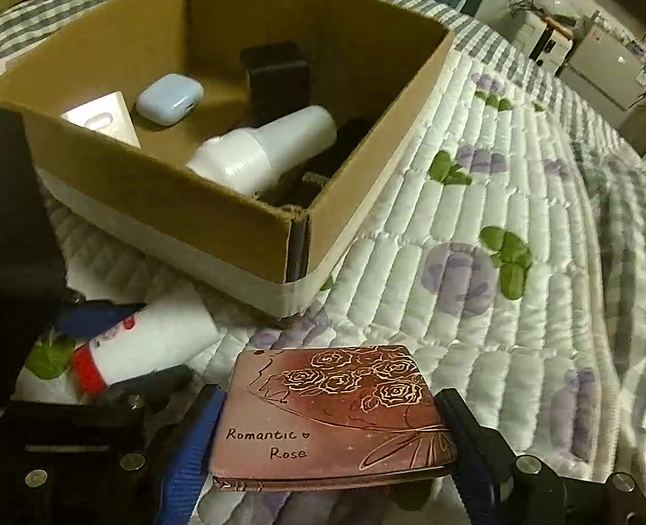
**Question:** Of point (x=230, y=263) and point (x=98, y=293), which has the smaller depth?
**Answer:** point (x=230, y=263)

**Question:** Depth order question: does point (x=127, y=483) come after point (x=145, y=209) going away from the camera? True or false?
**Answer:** false

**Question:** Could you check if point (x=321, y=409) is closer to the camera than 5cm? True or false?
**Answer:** false

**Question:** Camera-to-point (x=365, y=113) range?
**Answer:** 25.3cm

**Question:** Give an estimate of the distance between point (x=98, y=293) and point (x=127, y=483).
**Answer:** 15.4cm

